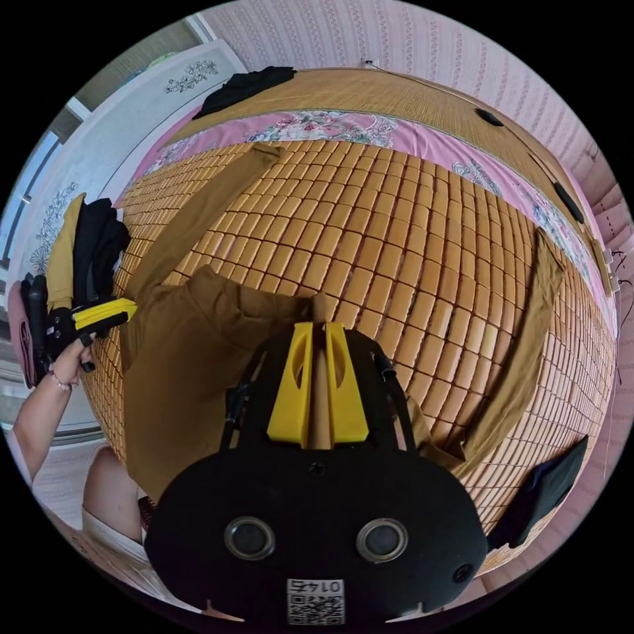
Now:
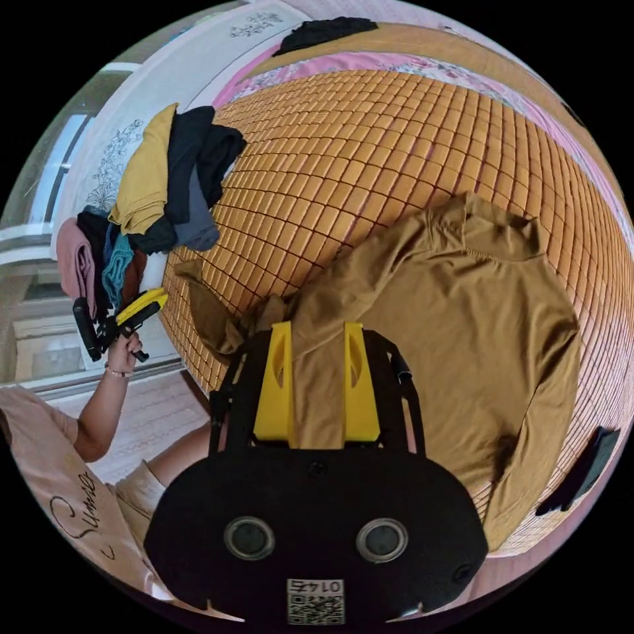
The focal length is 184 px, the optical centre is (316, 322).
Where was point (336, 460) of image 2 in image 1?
on the gripper
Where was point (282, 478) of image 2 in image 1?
on the gripper
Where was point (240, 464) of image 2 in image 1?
on the gripper
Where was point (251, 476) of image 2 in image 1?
on the gripper
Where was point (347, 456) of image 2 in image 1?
on the gripper
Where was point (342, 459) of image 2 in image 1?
on the gripper
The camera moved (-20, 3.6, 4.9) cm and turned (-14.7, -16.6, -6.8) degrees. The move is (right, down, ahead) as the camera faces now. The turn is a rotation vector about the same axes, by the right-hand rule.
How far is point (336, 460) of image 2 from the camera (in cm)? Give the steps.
Match in image 1: it moves with the camera, so can't triangulate
Depth ~ 4.5 cm
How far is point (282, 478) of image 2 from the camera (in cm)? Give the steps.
Match in image 1: it moves with the camera, so can't triangulate
Depth ~ 4.1 cm
